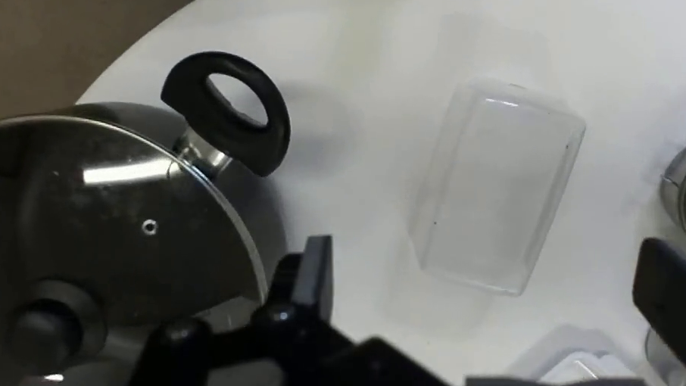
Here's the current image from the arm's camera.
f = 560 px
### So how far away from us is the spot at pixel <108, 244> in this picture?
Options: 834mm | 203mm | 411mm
411mm

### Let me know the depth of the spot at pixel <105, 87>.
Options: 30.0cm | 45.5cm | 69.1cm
45.5cm

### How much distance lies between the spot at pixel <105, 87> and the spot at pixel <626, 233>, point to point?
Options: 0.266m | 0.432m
0.432m

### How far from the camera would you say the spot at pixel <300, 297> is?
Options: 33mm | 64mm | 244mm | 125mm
125mm

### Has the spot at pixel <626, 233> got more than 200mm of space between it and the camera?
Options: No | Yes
Yes

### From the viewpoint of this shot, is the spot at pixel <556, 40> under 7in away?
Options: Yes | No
No

